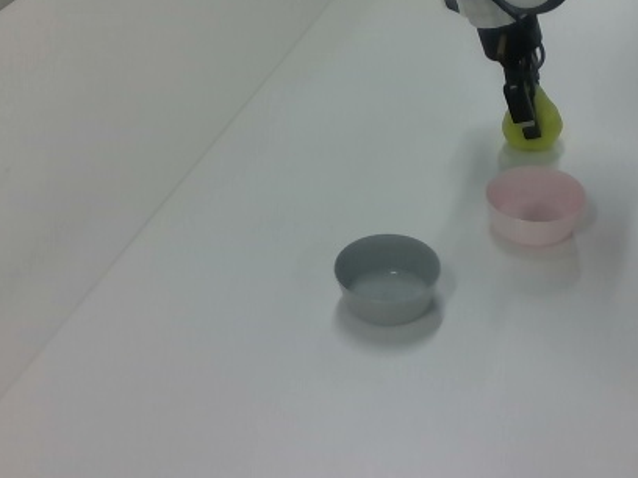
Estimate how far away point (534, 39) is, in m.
1.179
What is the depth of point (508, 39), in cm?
117.0
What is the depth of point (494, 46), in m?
1.183
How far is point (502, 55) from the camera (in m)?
1.186
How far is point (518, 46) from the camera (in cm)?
117.4
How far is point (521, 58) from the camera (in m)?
1.184
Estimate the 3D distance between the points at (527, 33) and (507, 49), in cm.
3.0
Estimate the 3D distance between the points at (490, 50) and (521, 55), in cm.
4.0
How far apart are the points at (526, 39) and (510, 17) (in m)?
0.043
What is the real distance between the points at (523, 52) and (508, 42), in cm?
2.3
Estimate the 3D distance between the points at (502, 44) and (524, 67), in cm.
4.8
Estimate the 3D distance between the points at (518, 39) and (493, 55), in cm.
4.0
